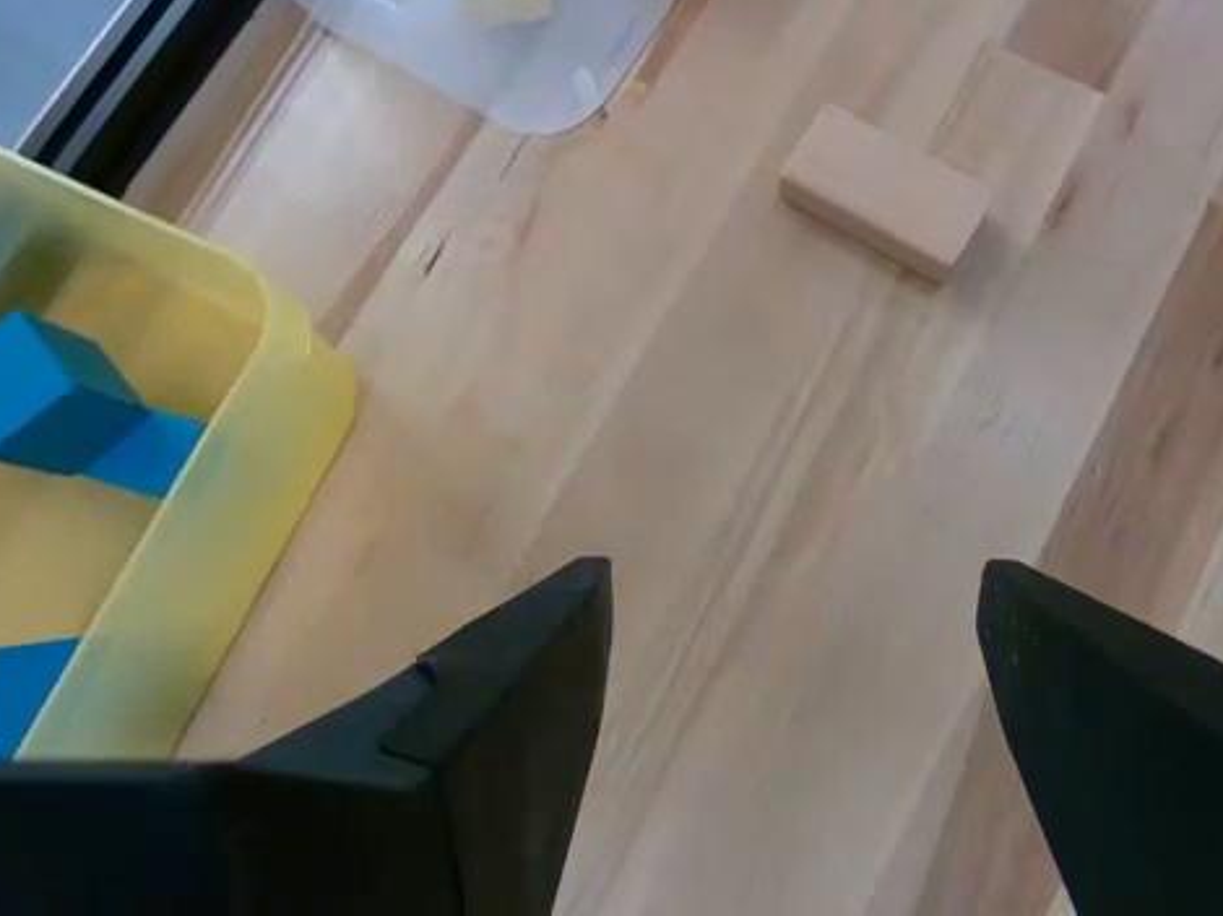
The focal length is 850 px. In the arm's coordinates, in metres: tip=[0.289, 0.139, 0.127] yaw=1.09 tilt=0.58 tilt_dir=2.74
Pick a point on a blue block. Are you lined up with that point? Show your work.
Blue block: at (37, 396)
Spot straight below the gripper: (794, 629)
Gap right in the image ≈ -0.197 m
Gap up in the image ≈ 0.058 m
Image right, in the arm's axes = (cos(yaw), sin(yaw)) = (cos(1.09), sin(1.09)) = (0.462, 0.887)
Image up, in the arm's axes = (-sin(yaw), cos(yaw)) = (-0.887, 0.462)
Move = gap right * image right + gap up * image up = -0.197 * (0.462, 0.887) + 0.058 * (-0.887, 0.462) = (-0.142, -0.148) m
New position = tip + move = (0.289, 0.139) + (-0.142, -0.148) = (0.147, -0.009) m
Distance to move = sqrt((-0.142)^2 + (-0.148)^2) = 0.205 m
Lined up (within 0.02 m)? 0.205 >= 0.02, so no
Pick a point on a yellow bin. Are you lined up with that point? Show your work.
Yellow bin: at (42, 555)
Spot straight below the gripper: (794, 629)
Gap right in the image ≈ -0.230 m
Gap up in the image ≈ 0.022 m
Image right, in the arm's axes = (cos(yaw), sin(yaw)) = (cos(1.09), sin(1.09)) = (0.462, 0.887)
Image up, in the arm's axes = (-sin(yaw), cos(yaw)) = (-0.887, 0.462)
Move = gap right * image right + gap up * image up = -0.230 * (0.462, 0.887) + 0.022 * (-0.887, 0.462) = (-0.126, -0.194) m
New position = tip + move = (0.289, 0.139) + (-0.126, -0.194) = (0.163, -0.055) m
Distance to move = sqrt((-0.126)^2 + (-0.194)^2) = 0.231 m
Lined up (within 0.02 m)? 0.231 >= 0.02, so no
